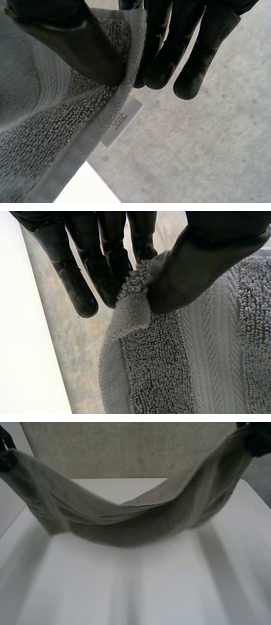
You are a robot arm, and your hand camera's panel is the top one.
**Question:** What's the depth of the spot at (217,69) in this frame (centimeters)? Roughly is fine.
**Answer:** 65 cm

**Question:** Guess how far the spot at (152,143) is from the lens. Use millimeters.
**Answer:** 681 mm

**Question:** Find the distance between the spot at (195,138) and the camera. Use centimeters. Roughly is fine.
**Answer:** 65 cm

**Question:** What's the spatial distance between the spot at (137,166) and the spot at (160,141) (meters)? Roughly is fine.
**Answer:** 0.15 m

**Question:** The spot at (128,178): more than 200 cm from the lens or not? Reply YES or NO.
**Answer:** NO

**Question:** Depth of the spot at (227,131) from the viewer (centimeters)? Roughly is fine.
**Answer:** 62 cm

